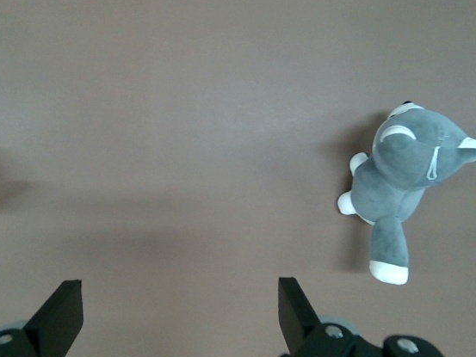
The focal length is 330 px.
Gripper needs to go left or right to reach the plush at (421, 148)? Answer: Hmm, right.
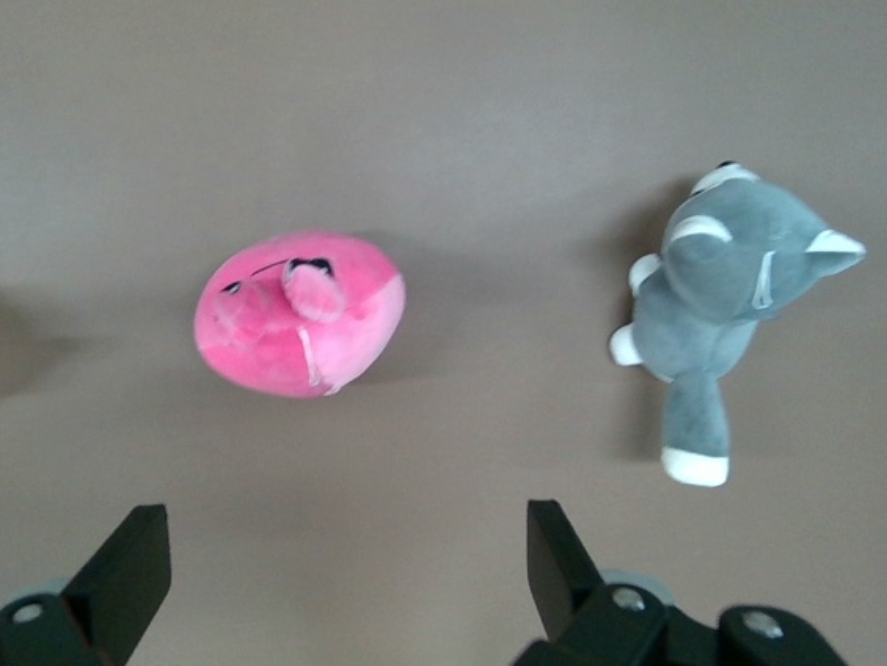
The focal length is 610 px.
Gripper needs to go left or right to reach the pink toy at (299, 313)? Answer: Hmm, left.
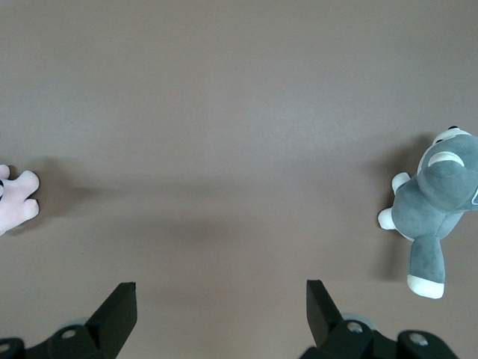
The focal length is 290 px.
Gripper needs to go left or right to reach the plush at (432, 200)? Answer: Hmm, right.
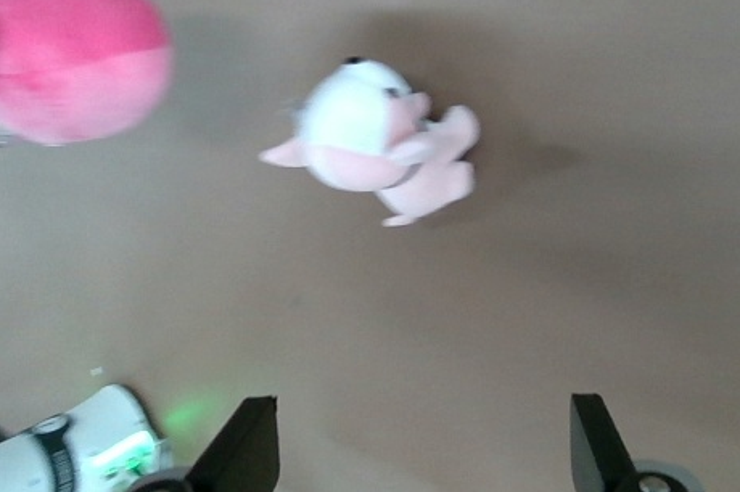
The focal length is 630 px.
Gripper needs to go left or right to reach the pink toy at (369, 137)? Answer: Hmm, left.
